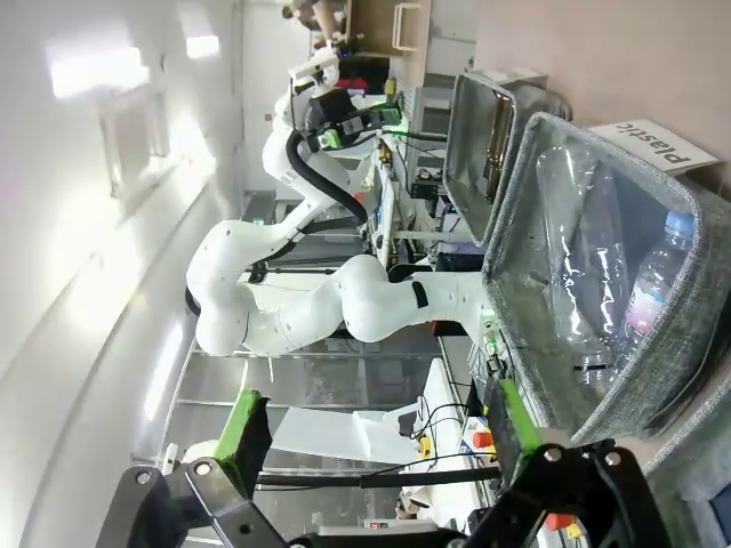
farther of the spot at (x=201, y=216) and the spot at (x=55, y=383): the spot at (x=201, y=216)
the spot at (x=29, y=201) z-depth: 4.7 feet
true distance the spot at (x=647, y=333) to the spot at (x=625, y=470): 0.6 feet
